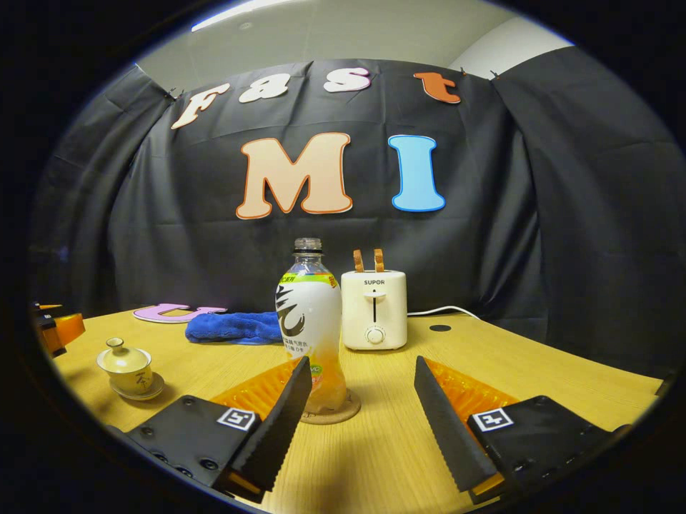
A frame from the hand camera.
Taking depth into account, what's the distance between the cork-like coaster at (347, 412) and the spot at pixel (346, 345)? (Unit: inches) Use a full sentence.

The spot at pixel (346, 345) lies at a distance from the cork-like coaster at (347, 412) of about 8.8 inches.

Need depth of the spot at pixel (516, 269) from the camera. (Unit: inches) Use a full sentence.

Relative to the camera, the spot at pixel (516, 269) sits at a depth of 24.3 inches.

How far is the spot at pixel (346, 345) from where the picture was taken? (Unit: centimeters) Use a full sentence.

The spot at pixel (346, 345) has a depth from the camera of 42.9 centimeters.

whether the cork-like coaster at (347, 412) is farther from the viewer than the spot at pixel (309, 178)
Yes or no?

no

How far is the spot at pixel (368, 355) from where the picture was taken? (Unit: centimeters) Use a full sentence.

The spot at pixel (368, 355) lies at roughly 39.4 centimeters from the camera.

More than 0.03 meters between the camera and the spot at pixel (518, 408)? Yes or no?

yes

